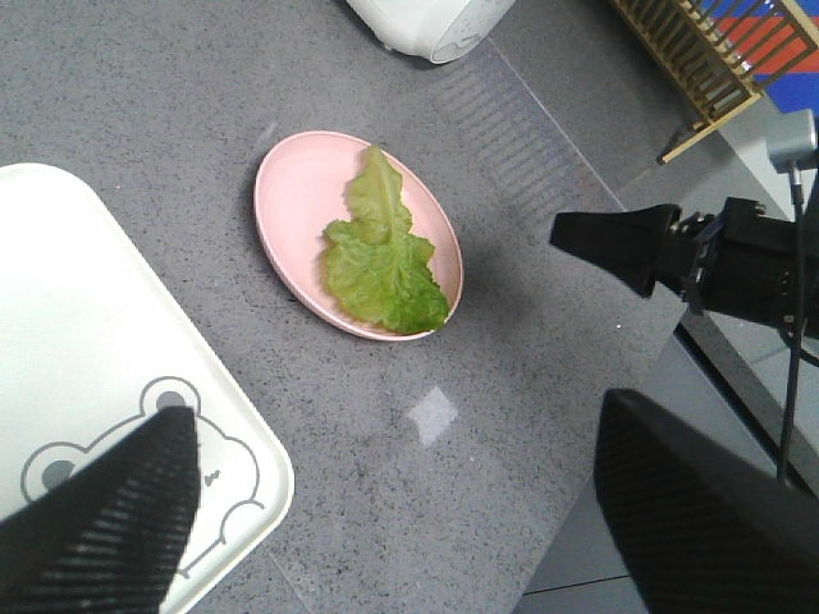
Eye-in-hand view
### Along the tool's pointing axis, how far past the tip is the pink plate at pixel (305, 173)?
0.429 m

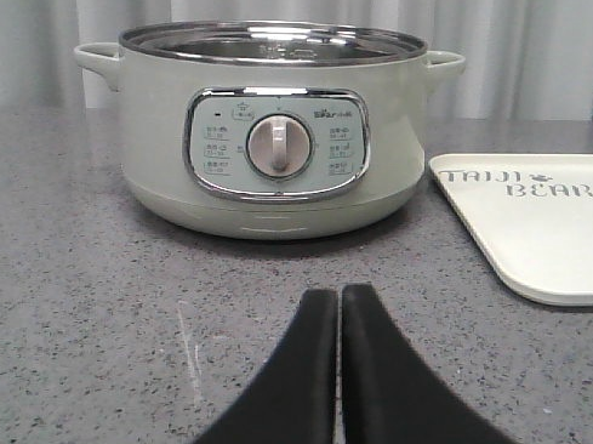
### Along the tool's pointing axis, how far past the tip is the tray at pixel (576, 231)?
0.313 m

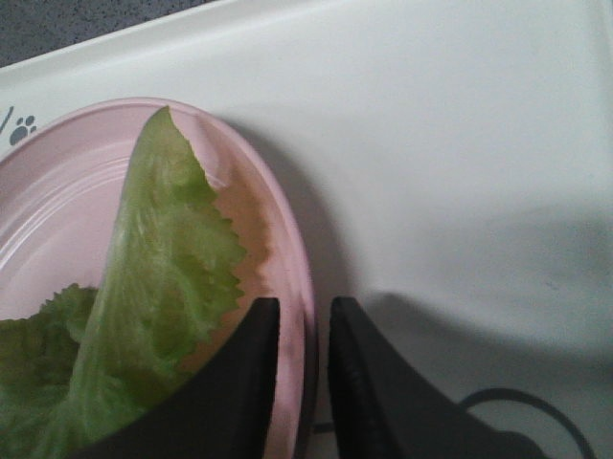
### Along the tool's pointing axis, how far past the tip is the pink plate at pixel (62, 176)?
0.111 m

